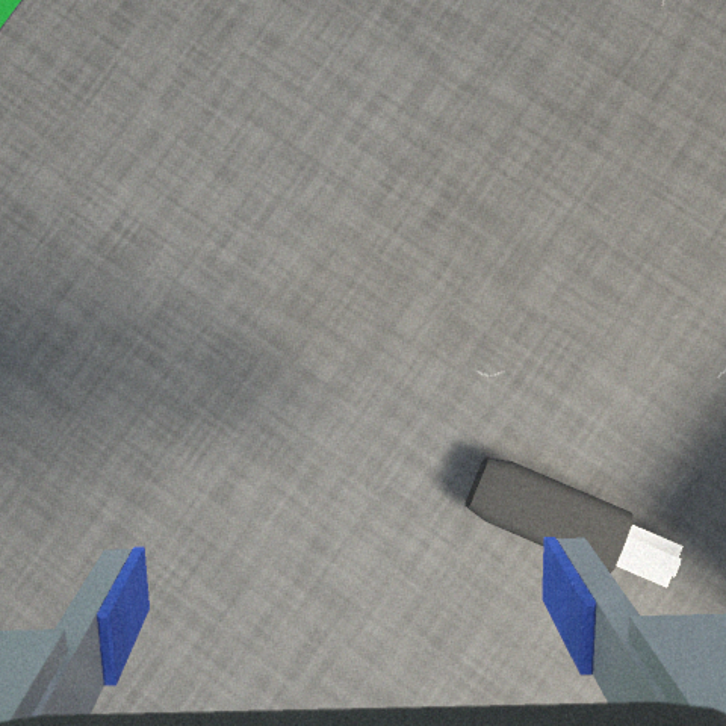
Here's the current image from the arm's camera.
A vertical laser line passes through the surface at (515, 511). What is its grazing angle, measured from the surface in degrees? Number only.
90

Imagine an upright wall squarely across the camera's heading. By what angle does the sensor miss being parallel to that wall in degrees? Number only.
84

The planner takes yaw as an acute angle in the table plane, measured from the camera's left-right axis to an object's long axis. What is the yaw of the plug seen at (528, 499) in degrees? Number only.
23

